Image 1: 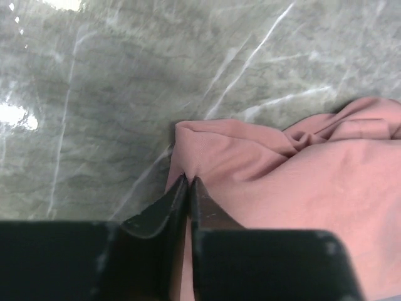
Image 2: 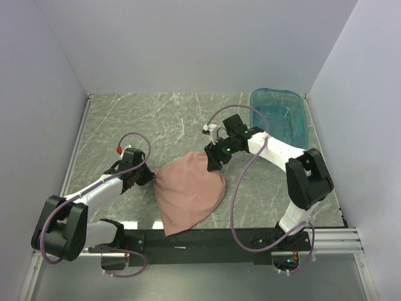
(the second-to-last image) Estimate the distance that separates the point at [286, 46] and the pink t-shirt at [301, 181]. 9.3 cm
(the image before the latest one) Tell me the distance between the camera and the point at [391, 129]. 19.4 cm
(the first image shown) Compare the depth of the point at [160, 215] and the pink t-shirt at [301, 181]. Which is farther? The pink t-shirt at [301, 181]
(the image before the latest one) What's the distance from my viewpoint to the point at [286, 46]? 16.5 cm
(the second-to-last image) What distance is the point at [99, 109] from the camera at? 12.6 cm
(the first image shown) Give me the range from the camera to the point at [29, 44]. 10.3 cm
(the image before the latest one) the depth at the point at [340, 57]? 19.2 cm
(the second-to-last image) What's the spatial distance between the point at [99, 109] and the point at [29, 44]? 3.9 cm
